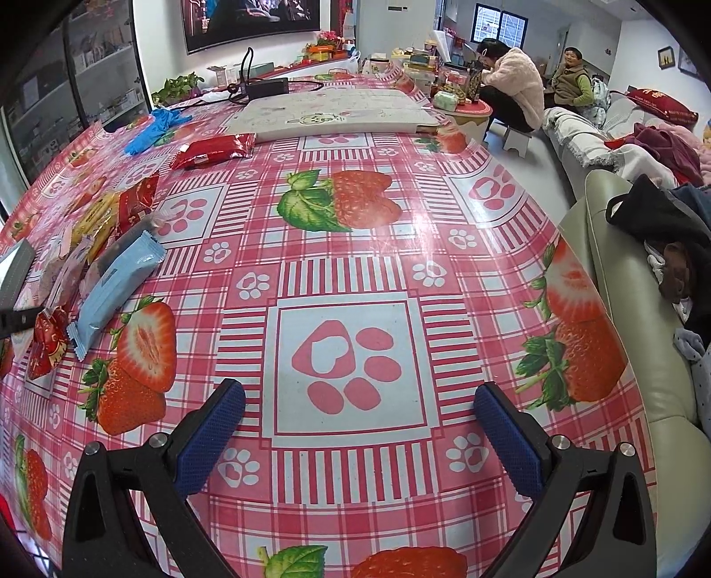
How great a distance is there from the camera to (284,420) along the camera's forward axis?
0.341ft

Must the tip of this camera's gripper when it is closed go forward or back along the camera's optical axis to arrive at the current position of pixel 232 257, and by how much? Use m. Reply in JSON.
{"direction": "forward", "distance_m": 0.023}

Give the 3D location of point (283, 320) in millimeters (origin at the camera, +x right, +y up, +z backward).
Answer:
(-36, -8, -130)

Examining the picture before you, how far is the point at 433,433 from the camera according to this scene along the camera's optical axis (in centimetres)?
10.0

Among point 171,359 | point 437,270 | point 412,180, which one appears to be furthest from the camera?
point 412,180

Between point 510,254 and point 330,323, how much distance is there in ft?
0.382

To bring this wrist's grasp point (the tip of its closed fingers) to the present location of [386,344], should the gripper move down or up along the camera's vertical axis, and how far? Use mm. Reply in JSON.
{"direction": "up", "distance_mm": 18}

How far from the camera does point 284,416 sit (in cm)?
10.5

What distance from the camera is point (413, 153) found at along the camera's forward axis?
8.89 inches

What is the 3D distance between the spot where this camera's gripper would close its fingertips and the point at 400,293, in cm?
4.7

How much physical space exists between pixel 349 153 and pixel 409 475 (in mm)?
245

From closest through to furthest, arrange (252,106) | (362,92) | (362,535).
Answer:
(362,535), (252,106), (362,92)

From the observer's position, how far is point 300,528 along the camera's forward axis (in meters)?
0.078

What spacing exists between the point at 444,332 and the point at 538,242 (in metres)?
0.085

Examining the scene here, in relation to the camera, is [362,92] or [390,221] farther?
[362,92]

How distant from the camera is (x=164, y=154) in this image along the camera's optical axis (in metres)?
0.252

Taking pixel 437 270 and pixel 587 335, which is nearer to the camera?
pixel 587 335

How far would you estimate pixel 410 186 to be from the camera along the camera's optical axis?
192 millimetres

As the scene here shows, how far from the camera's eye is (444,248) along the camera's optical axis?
0.510ft

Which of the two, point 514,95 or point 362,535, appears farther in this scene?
point 514,95

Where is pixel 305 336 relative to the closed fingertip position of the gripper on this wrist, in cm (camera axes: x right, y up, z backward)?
(-2.6, 2.2, 0.4)

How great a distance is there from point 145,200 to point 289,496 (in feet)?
0.778

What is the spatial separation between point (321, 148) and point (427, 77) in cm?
106.2

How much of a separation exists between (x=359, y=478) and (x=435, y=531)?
0.039 m

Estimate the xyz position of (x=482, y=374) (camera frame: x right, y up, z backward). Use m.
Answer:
(0.057, -0.032, -0.113)

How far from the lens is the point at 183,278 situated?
0.143m

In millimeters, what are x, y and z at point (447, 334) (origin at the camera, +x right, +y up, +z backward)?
(42, -14, -125)
